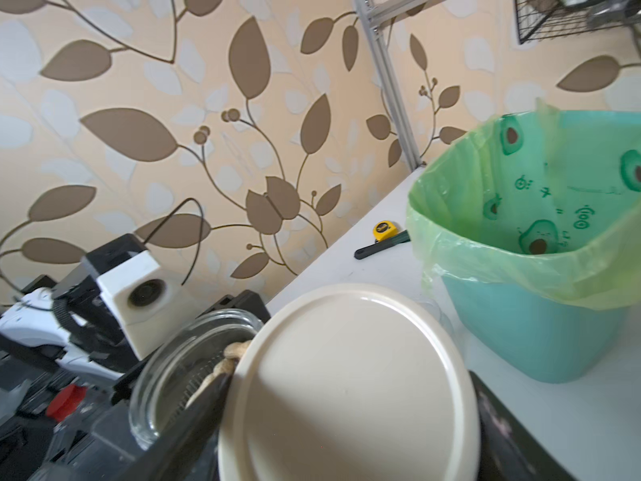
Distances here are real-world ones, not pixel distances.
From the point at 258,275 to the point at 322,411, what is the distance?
0.76 m

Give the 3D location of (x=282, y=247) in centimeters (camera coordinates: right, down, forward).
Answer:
(-11.0, 1.9, 82.1)

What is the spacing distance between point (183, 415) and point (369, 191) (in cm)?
85.4

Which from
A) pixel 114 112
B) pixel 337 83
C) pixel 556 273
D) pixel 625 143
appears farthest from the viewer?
pixel 337 83

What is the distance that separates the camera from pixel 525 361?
1.077ft

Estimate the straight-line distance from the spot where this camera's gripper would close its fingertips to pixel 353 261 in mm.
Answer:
626

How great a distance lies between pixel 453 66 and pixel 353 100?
0.896ft

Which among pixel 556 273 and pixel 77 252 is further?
pixel 77 252

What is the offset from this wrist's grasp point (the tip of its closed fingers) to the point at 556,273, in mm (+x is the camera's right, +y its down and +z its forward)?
(170, -26, 94)

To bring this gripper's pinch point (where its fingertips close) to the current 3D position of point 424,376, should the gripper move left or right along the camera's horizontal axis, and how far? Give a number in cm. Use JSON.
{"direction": "right", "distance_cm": 2.4}

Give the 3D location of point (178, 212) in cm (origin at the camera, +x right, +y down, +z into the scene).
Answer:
(-34.3, -6.5, 68.5)

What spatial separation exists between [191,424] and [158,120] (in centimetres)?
68.9

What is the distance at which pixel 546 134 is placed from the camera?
30.4 cm

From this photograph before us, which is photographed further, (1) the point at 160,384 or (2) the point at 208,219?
(2) the point at 208,219

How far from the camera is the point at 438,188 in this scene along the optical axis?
0.36 m

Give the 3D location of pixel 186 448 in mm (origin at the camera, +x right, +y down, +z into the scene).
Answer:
(-32, 48, 70)

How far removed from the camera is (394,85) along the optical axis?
76.6 cm

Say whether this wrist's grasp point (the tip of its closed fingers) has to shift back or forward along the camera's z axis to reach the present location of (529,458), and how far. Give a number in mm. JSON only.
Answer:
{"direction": "back", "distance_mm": 38}

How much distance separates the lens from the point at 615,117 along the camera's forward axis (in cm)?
24.7

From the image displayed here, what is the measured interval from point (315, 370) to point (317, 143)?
73.6cm

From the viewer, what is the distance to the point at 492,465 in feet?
0.23

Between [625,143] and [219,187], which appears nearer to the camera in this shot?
[625,143]

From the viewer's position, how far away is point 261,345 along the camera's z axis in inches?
3.86

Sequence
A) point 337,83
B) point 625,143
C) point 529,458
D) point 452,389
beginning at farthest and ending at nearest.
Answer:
1. point 337,83
2. point 625,143
3. point 452,389
4. point 529,458

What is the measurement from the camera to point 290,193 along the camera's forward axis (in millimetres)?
778

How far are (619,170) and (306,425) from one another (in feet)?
1.31

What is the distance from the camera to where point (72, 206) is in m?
0.61
